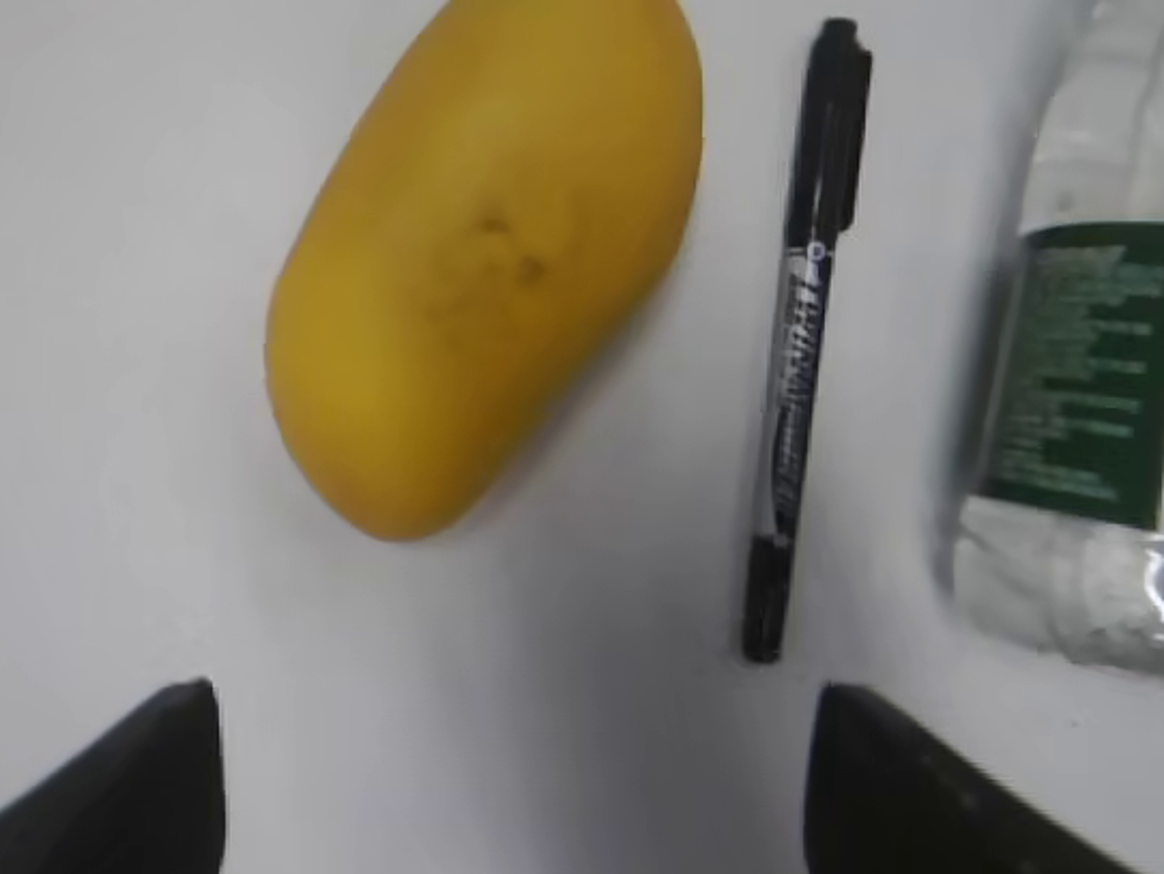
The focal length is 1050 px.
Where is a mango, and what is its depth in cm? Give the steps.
Position in the image: (503, 205)
Edges: (346, 150), (615, 330)
Size in the image = √((615 - 346)² + (330 - 150)²) = 324 px
Real size ≈ 6.0 cm
Depth = focal length · real size / size in the image = 1050 · 6.0 / 324 = 19.4 cm
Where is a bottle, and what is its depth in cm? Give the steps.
Position in the image: (1068, 520)
Edges: (1064, 76), (1064, 653)
Size in the image = 653 - 76 = 577 px
Real size ≈ 11.5 cm
Depth = focal length · real size / size in the image = 1050 · 11.5 / 577 = 20.9 cm
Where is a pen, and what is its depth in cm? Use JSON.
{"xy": [842, 65], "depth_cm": 22.4}
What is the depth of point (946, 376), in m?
0.237
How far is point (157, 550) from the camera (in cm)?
24.2
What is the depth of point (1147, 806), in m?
0.243
